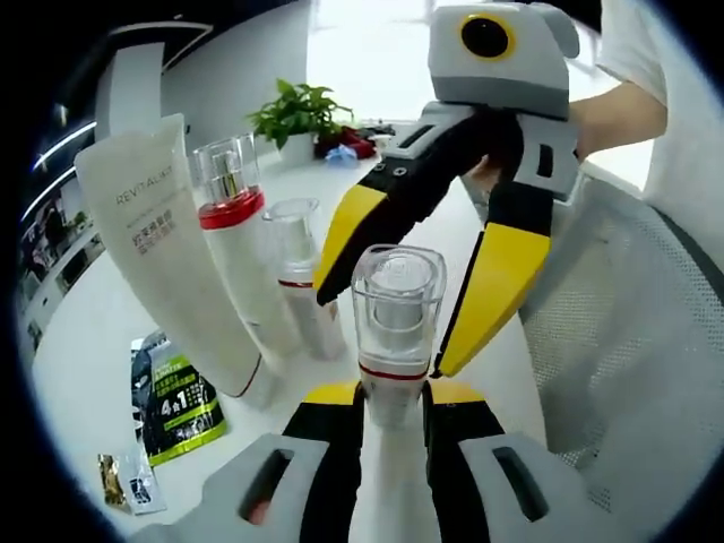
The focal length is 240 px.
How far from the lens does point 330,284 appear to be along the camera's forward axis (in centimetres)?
9.1

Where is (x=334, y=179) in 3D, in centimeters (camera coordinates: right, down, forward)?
(-13.8, -27.2, 60.3)

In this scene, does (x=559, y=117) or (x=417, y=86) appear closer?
(x=559, y=117)

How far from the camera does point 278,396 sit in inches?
6.01

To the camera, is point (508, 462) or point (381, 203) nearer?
point (508, 462)

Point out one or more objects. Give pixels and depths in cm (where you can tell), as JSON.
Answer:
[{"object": "potted plant", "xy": [296, 113], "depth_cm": 64.9}, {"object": "smaller clear-capped bottle", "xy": [296, 255]}, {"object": "small gold packet", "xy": [114, 481]}, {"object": "red band", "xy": [232, 215]}, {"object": "white tabletop", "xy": [102, 328]}, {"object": "tall white tube", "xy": [170, 249]}]

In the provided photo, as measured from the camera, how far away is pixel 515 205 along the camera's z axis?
0.227 feet

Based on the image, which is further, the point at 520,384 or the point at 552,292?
the point at 552,292

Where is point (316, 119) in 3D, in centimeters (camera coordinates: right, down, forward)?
(-24.7, -57.4, 69.6)

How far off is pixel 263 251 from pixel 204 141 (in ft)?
10.158

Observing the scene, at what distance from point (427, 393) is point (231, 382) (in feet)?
0.368

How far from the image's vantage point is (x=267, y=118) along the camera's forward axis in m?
0.703

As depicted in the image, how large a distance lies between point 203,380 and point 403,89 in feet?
7.586

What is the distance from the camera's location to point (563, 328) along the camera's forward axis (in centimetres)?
17.7

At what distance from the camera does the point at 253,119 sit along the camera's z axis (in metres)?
0.694

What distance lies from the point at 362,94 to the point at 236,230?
88.76 inches

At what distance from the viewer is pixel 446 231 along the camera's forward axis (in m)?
0.357

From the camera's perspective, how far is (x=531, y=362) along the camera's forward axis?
0.565 feet
